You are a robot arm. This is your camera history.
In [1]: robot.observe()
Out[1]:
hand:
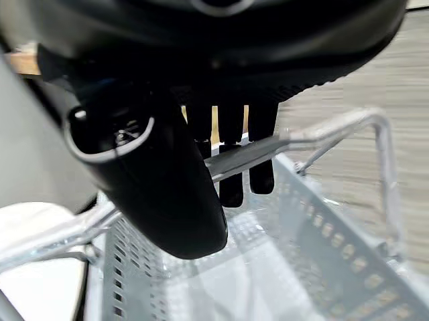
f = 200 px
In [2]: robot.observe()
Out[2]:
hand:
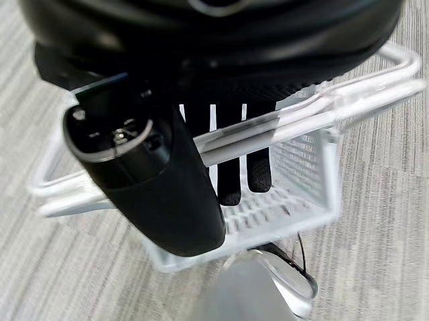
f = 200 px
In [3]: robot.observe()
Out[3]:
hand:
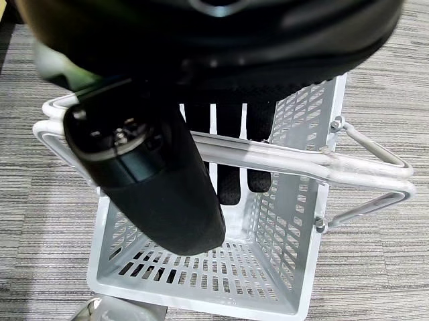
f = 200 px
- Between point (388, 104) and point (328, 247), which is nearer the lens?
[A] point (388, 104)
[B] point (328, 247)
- [B] point (328, 247)
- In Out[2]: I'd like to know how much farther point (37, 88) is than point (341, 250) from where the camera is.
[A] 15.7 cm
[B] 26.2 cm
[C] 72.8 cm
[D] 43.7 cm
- [B] 26.2 cm
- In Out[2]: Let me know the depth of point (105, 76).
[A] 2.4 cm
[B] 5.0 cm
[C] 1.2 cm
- [B] 5.0 cm
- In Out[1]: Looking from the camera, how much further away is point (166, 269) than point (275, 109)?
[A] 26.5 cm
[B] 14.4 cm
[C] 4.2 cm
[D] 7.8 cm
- [A] 26.5 cm
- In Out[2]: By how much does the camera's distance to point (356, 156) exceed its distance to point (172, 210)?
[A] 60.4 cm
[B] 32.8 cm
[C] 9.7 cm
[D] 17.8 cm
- [A] 60.4 cm
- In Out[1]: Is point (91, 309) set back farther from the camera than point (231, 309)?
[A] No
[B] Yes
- [A] No
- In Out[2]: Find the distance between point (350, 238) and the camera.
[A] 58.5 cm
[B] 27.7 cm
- [A] 58.5 cm
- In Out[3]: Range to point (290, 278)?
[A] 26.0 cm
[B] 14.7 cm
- [A] 26.0 cm
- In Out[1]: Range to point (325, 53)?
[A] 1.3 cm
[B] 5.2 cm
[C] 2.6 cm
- [B] 5.2 cm
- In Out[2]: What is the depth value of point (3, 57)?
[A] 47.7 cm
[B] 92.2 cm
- [B] 92.2 cm
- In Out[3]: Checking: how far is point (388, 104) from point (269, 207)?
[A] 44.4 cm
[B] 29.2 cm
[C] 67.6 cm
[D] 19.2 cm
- [C] 67.6 cm
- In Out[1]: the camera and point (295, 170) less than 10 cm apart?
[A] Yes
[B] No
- [B] No
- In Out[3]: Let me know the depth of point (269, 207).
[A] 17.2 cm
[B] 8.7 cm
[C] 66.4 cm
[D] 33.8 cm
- [D] 33.8 cm
